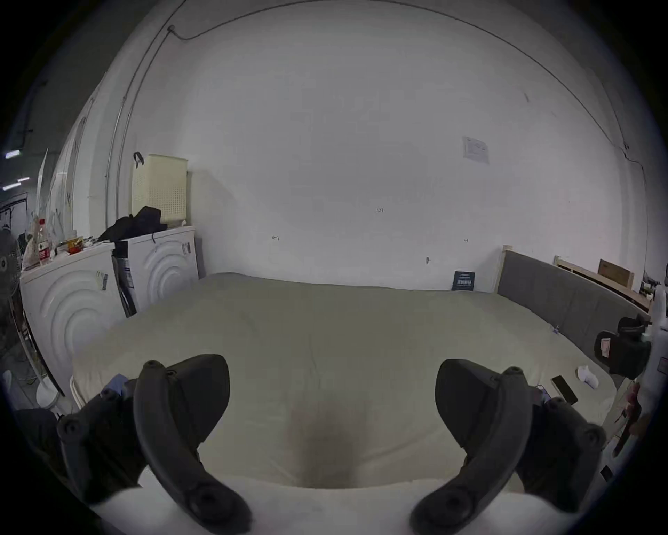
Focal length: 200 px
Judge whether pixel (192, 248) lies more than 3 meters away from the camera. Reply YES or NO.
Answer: NO
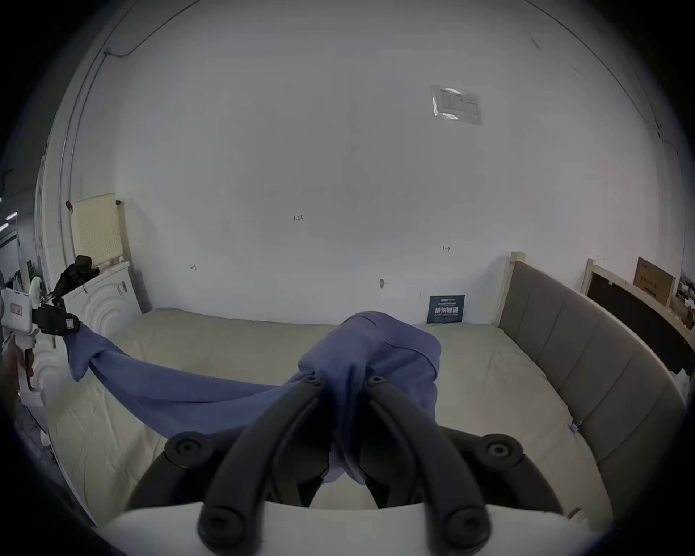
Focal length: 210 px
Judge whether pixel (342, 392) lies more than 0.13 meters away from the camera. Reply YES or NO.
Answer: NO
